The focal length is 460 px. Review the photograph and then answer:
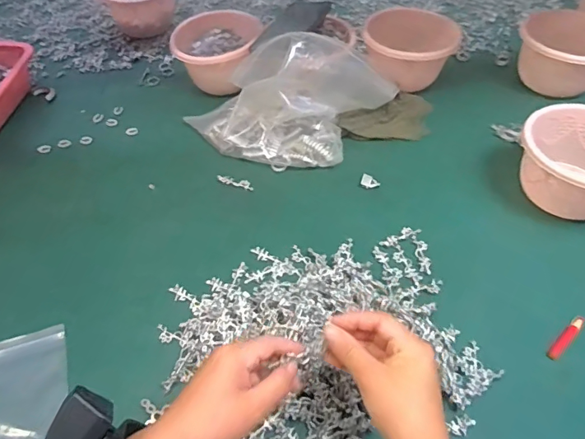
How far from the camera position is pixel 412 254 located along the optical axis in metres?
0.55

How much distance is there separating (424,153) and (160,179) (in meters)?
0.38

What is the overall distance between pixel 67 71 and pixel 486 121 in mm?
716

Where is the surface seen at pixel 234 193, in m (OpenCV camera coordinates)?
(-0.080, -0.035, 0.616)

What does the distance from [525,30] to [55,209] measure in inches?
29.36

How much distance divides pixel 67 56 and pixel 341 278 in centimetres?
68.4

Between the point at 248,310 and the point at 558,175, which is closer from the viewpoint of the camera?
the point at 248,310

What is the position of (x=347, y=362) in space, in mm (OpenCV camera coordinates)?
(39, 102, 335)

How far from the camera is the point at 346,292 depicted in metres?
0.47

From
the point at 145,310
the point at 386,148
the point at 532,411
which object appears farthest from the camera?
the point at 386,148

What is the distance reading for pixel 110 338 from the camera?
483 mm

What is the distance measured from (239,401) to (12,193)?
0.49 m

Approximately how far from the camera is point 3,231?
1.877 feet

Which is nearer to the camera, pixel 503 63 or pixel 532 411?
pixel 532 411

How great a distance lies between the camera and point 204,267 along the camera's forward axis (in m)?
0.54

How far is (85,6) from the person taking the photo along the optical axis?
3.067ft

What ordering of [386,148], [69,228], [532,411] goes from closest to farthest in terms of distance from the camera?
1. [532,411]
2. [69,228]
3. [386,148]

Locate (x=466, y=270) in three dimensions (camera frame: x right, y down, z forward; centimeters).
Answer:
(19.6, 5.7, 53.6)

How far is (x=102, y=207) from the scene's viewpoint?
0.60 metres

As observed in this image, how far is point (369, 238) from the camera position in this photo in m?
0.57

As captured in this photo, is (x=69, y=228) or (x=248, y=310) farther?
(x=69, y=228)

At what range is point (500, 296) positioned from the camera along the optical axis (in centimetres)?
51.8

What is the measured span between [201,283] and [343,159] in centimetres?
26.4
